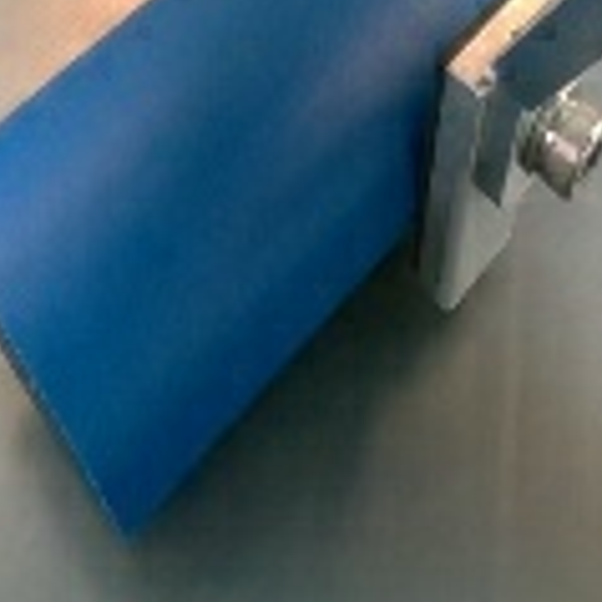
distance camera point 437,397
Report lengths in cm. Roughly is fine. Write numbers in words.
fourteen centimetres
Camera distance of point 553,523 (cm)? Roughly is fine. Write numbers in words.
thirteen centimetres
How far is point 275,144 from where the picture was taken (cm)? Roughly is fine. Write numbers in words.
twelve centimetres
